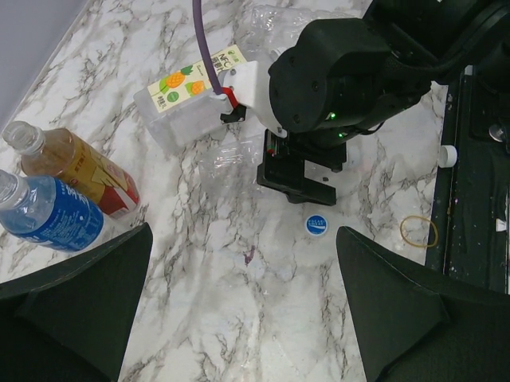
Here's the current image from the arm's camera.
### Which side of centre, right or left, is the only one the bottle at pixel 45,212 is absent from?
right

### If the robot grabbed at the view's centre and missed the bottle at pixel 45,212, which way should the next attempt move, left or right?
left

